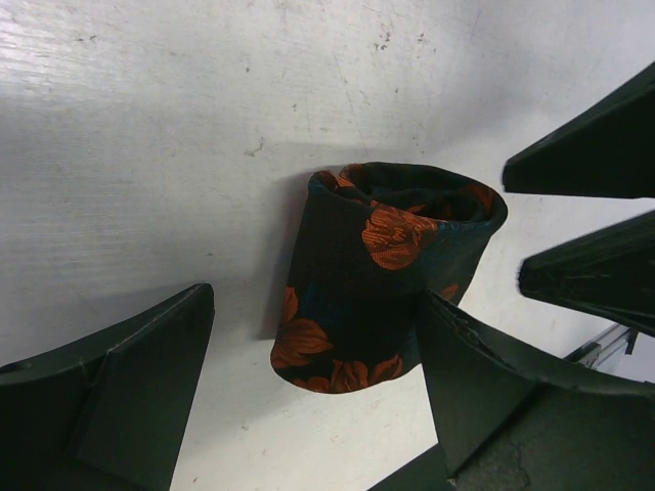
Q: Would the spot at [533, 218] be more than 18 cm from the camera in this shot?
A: yep
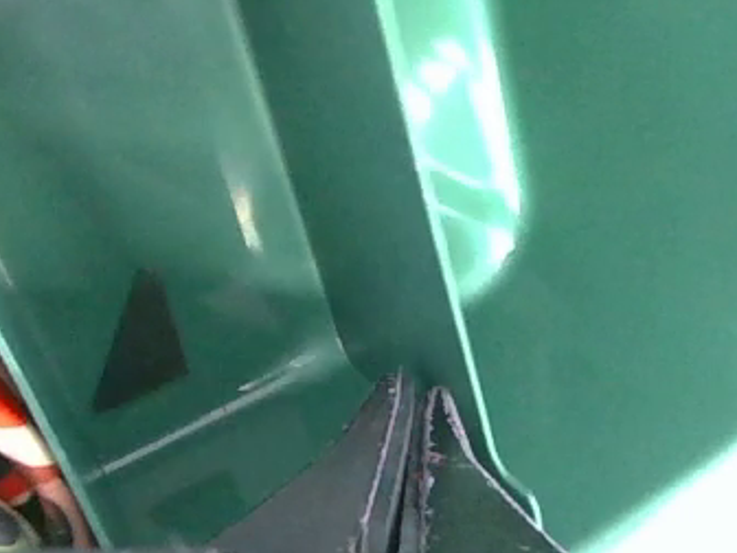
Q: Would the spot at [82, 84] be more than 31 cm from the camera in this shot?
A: nope
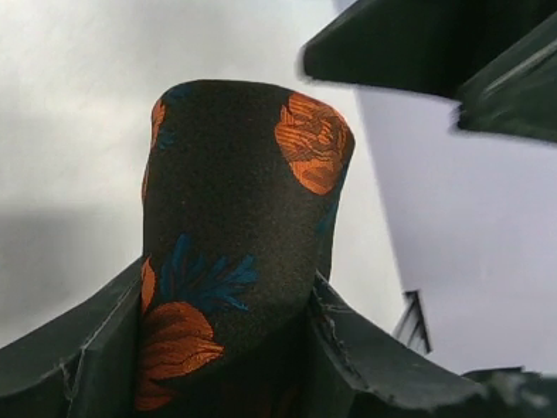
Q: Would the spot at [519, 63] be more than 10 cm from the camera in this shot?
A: yep
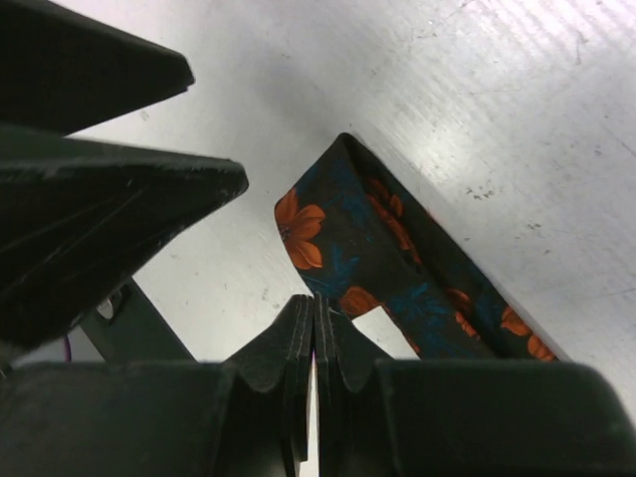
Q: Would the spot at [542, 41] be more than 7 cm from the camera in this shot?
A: yep
